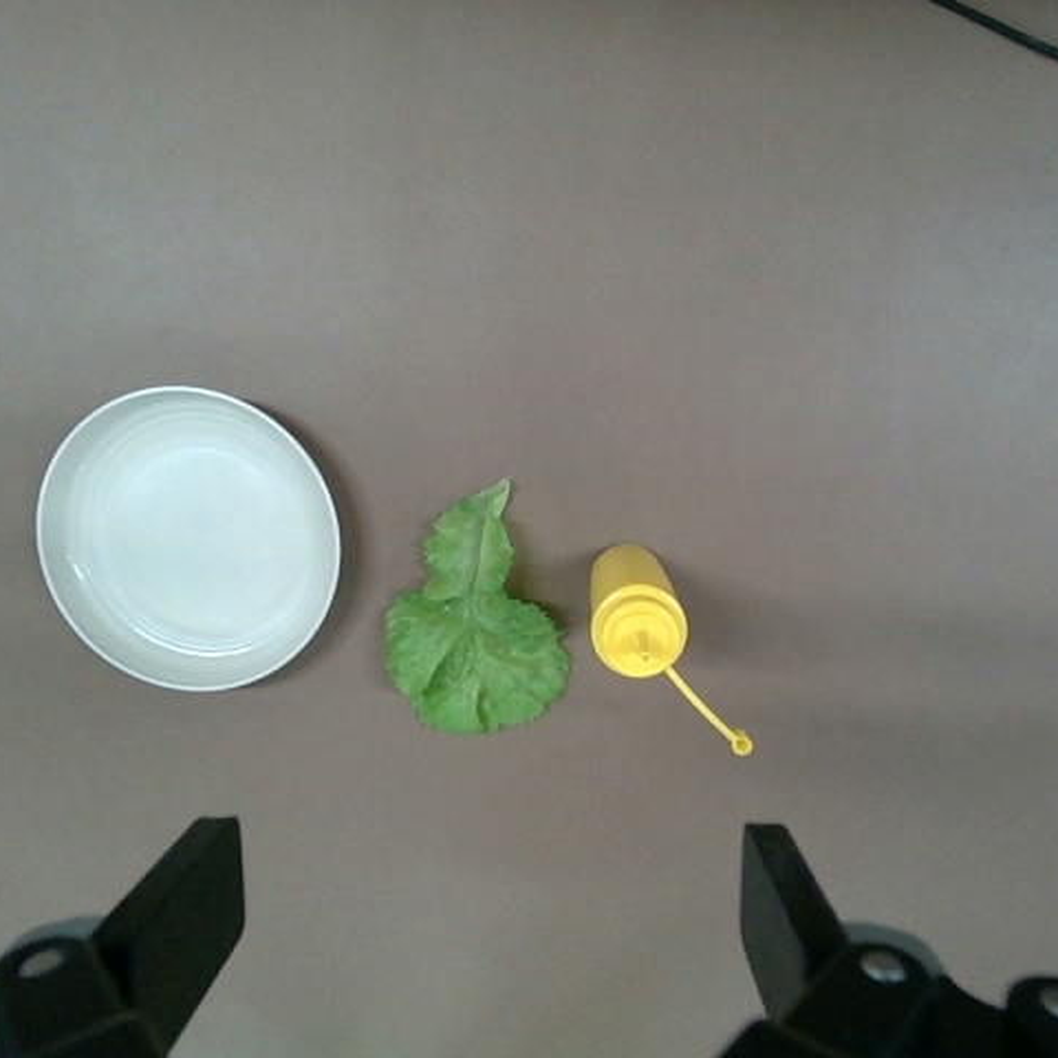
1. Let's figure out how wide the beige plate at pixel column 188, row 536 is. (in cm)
19.8
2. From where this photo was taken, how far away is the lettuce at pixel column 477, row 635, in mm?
557
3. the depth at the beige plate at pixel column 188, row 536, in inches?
22.2
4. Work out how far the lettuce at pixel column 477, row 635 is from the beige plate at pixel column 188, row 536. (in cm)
20.3
